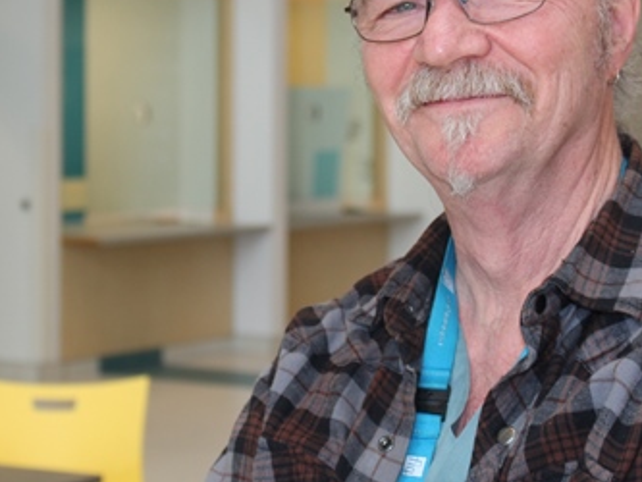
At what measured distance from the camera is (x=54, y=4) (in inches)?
412

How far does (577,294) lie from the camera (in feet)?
4.54

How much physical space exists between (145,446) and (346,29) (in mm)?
5062

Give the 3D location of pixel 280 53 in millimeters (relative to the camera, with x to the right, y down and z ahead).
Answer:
(-272, -1264, 12092)

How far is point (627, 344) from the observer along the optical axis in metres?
1.35

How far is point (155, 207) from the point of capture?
460 inches

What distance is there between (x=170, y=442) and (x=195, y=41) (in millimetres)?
3982

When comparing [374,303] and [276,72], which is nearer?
[374,303]

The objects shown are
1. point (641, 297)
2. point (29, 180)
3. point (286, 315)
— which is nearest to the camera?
point (641, 297)

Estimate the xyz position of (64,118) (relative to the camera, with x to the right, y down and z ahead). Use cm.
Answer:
(-154, -74, 1077)

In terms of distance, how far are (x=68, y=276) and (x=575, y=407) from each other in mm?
9643

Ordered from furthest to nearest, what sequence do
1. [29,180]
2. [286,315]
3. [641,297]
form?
[286,315] > [29,180] > [641,297]

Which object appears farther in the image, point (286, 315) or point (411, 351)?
point (286, 315)

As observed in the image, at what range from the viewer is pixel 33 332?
1058cm

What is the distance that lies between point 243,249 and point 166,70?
140 cm

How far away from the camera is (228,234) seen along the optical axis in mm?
12043

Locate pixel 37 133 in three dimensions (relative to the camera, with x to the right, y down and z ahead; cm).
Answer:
(-166, -63, 1049)

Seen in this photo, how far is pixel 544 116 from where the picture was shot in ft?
4.72

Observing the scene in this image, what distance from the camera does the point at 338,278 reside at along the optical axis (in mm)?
13392

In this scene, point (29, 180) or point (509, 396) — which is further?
point (29, 180)

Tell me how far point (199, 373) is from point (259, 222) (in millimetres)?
1368

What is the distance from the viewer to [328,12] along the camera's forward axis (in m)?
12.8

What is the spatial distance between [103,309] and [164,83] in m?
1.57
